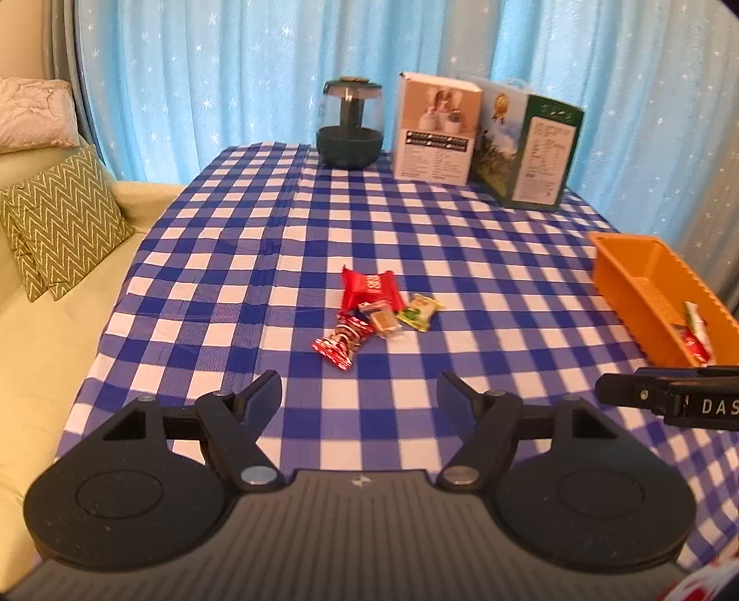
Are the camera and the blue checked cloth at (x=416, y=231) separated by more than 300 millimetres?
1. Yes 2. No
1
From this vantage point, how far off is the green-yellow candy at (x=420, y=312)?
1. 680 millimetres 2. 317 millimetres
2
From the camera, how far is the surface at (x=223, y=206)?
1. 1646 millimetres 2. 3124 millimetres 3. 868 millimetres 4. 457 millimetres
4
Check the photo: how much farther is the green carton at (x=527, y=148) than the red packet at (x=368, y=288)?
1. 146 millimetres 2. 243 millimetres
1
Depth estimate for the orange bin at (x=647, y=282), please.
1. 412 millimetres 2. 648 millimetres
1
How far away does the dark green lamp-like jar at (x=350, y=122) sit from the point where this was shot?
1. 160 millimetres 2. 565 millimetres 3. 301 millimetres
2
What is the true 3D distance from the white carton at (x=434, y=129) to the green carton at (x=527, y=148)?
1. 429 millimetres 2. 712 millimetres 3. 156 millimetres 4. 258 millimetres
3
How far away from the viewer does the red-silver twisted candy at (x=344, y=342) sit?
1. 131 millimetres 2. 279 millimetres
2
